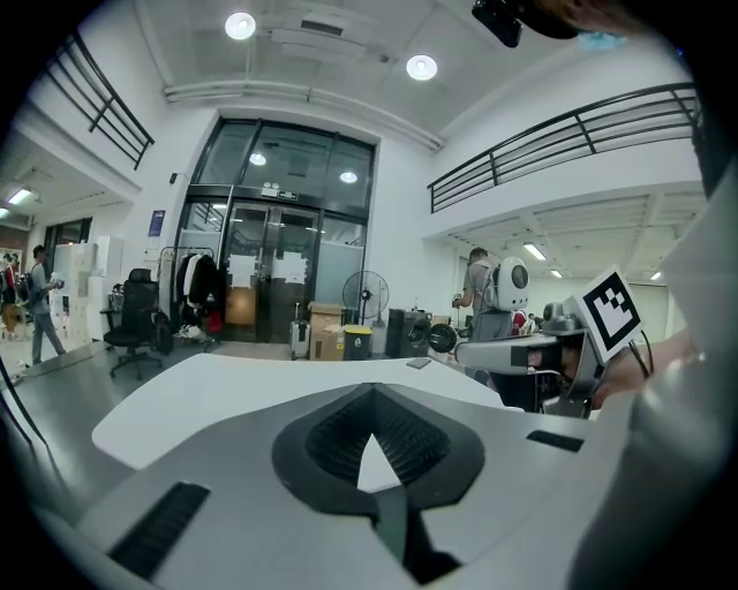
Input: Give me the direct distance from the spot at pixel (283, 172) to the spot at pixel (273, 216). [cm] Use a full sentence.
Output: The vector from the spot at pixel (283, 172) to the spot at pixel (273, 216) has a length of 98.0 cm.
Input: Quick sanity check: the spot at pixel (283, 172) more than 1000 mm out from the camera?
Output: yes
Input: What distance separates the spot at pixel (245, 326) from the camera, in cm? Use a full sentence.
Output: The spot at pixel (245, 326) appears at a camera distance of 264.5 cm.
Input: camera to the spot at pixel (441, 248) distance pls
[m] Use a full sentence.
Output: From the viewpoint of this photo, the spot at pixel (441, 248) is 3.720 m away.
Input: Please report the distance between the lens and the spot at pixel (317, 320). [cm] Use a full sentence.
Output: The spot at pixel (317, 320) has a depth from the camera of 266.1 cm.
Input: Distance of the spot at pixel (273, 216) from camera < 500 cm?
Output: yes
